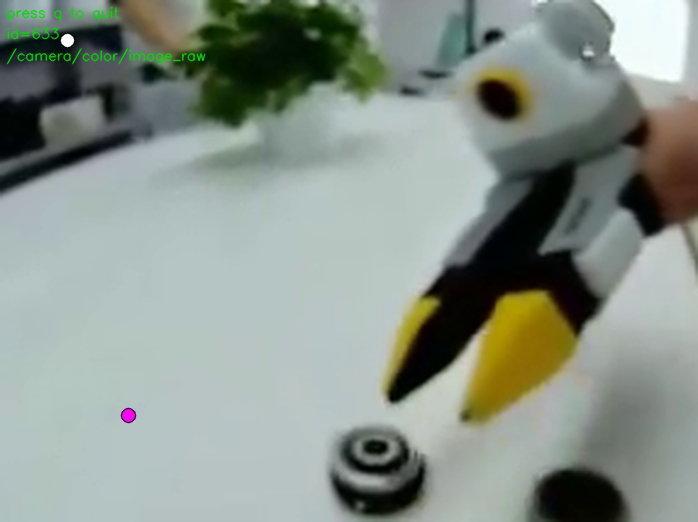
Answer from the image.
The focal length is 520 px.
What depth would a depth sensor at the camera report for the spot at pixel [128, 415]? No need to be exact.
About 270 millimetres.

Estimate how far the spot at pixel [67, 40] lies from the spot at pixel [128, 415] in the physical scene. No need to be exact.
About 2611 millimetres.

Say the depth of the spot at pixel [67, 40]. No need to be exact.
About 2173 millimetres.

